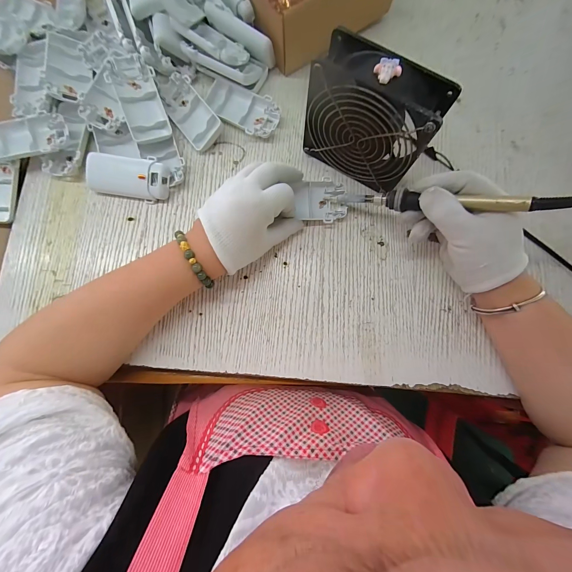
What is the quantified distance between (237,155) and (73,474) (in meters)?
0.338

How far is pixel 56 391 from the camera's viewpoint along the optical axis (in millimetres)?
220

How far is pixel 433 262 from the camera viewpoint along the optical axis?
1.031ft

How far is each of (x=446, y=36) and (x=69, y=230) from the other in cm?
53.4

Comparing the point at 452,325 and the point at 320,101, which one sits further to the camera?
the point at 452,325

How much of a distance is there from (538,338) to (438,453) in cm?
14.4

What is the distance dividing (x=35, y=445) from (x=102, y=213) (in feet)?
0.809

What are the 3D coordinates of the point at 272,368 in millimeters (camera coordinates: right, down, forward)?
(-15, 92, 299)

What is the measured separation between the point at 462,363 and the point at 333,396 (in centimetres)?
14.8

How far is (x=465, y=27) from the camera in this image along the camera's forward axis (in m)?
0.351

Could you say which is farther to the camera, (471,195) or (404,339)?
(404,339)

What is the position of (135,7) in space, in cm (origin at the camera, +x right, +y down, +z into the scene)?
(-17.5, -32.5, 31.5)

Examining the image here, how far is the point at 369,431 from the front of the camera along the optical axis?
10.20 inches

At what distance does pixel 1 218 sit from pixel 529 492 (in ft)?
2.028

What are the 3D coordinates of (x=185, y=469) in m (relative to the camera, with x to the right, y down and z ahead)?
(-0.075, 0.137, 0.201)

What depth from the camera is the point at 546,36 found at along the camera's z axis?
13.51 inches

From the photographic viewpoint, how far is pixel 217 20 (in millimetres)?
319

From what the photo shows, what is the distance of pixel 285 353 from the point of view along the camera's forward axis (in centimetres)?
30.2

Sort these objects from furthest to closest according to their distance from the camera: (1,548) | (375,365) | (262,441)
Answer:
(375,365)
(262,441)
(1,548)

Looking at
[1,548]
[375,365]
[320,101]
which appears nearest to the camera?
[1,548]

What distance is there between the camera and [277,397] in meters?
0.283

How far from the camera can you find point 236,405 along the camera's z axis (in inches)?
10.60

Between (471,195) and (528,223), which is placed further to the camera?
(528,223)
